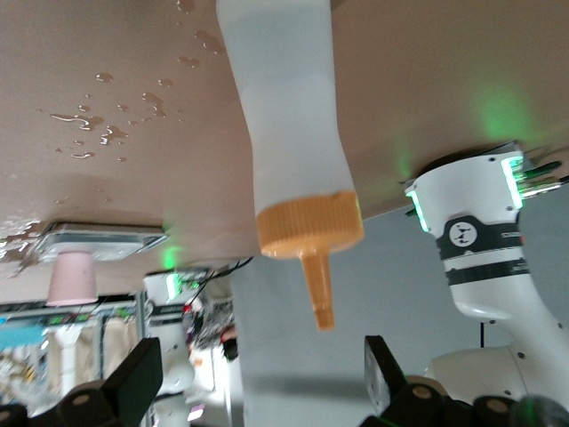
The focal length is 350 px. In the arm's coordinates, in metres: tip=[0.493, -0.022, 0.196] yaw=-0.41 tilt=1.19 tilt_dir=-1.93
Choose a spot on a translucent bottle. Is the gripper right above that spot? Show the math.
Translucent bottle: pixel (277, 39)
Spot straight below the gripper: (228, 7)
Offset right in the image ≈ 0.026 m
Offset up in the image ≈ 0.026 m (measured parallel to the ground, though from here the point appears below the landing spot)
Image right, in the arm's axes = (cos(yaw), sin(yaw)) = (cos(-0.41), sin(-0.41)) = (0.917, -0.399)
Image up, in the arm's axes = (-sin(yaw), cos(yaw)) = (0.399, 0.917)
Move = offset right × image right + offset up × image up = 0.026 × (0.917, -0.399) + 0.026 × (0.399, 0.917) = (0.034, 0.013) m
Goal = tip + move = (0.493, -0.022) + (0.034, 0.013) = (0.527, -0.009) m
Distance to move = √(0.034² + 0.013²) = 0.036 m
Lined up (within 0.02 m)? 0.036 ≥ 0.02, so no
